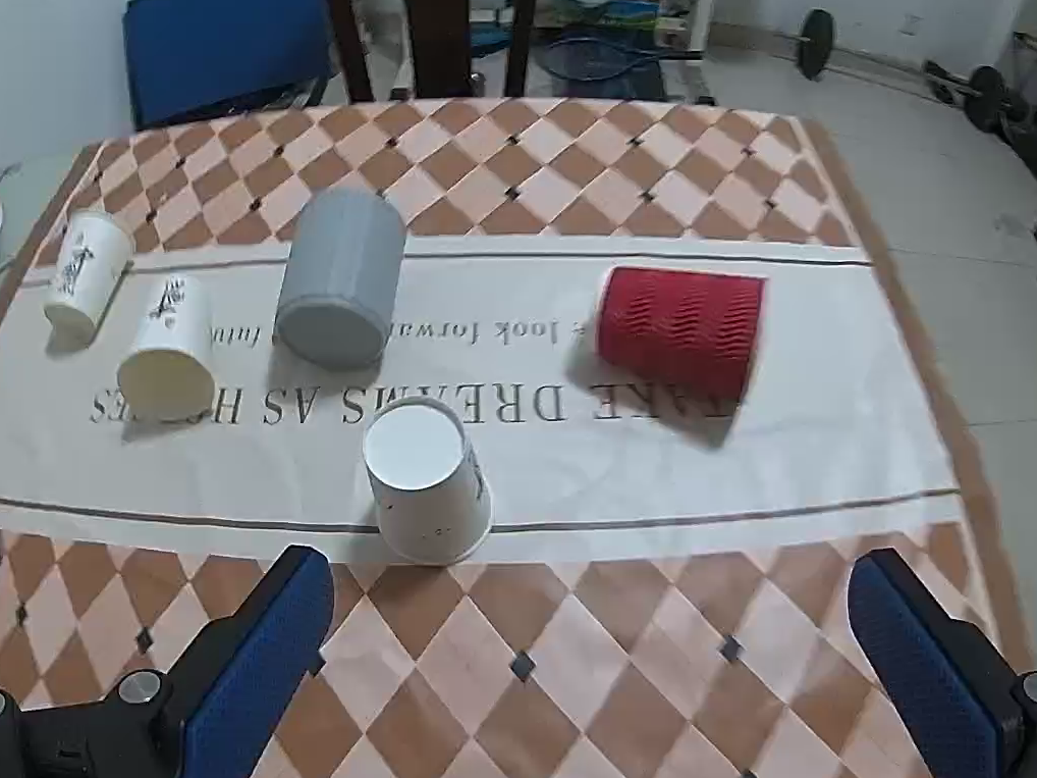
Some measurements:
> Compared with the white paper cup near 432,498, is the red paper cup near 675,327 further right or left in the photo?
Right
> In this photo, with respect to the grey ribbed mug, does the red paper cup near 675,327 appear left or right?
Right
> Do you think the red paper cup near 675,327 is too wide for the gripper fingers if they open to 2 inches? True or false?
True
